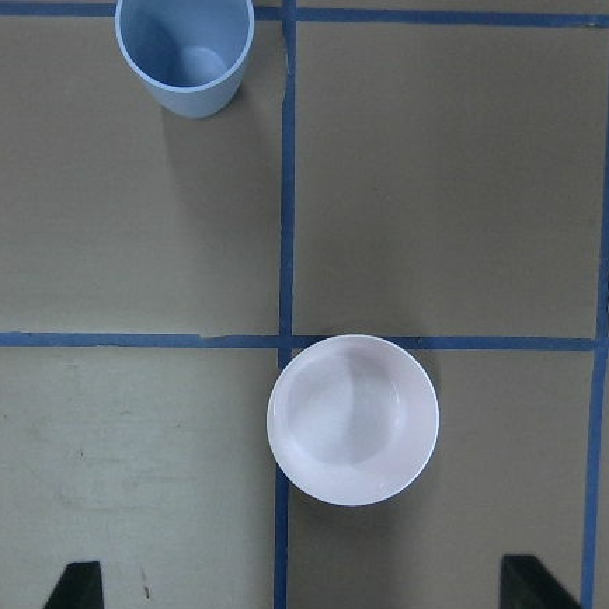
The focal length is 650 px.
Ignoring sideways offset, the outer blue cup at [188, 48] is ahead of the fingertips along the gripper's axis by 33.1cm.
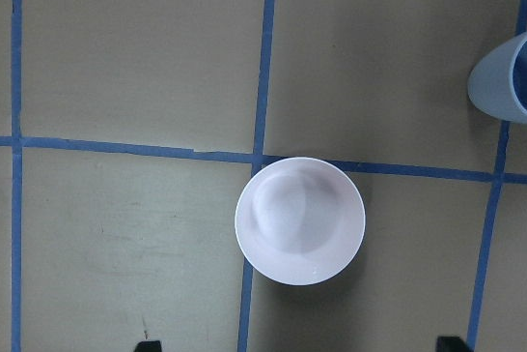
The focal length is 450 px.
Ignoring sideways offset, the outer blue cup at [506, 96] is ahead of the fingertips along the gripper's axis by 19.5cm.
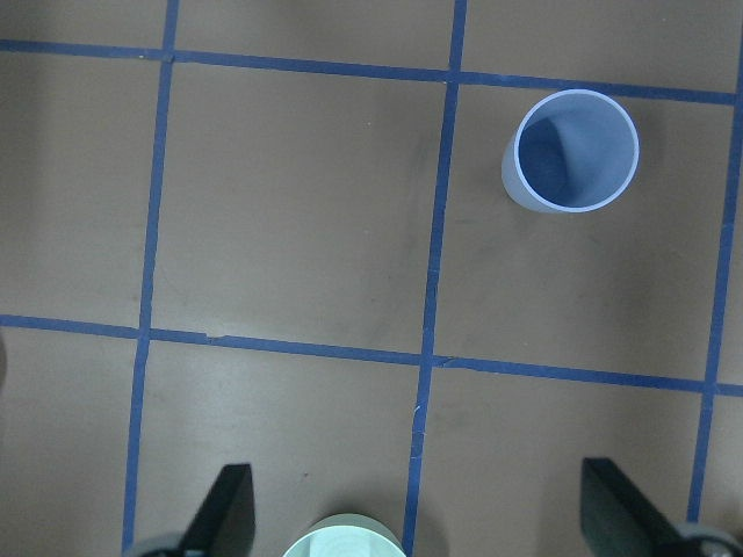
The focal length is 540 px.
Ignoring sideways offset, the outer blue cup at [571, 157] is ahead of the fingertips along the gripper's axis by 28.1cm.
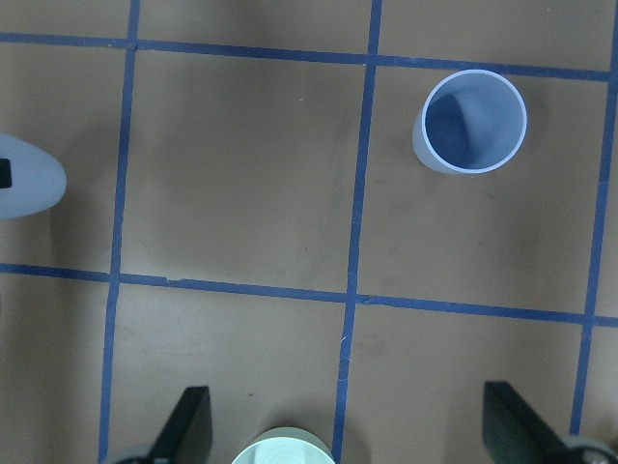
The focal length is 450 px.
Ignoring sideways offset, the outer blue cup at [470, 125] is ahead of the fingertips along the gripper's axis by 27.7cm.
